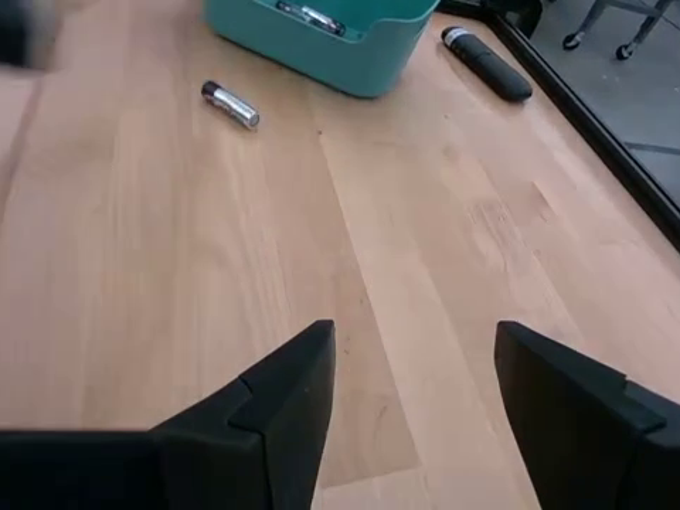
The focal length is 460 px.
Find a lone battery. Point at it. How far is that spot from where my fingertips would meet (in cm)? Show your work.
Where the fingertips would meet: pixel (419, 335), depth ≈ 10.9 cm
Lone battery: pixel (227, 104), depth ≈ 33.5 cm
Ahead = object depth − fingertip depth = 33.5 − 10.9 = 22.6 cm
Right of the fingertips ≈ -11.9 cm
Down from the fingertips ≈ -13.1 cm
Total distance = √(ahead² + right² + down²) = √(22.6² + (-11.9)² + (-13.1)²) = 28.7 cm
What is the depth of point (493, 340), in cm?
27.5
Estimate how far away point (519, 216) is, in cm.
36.7
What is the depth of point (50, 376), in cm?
19.3
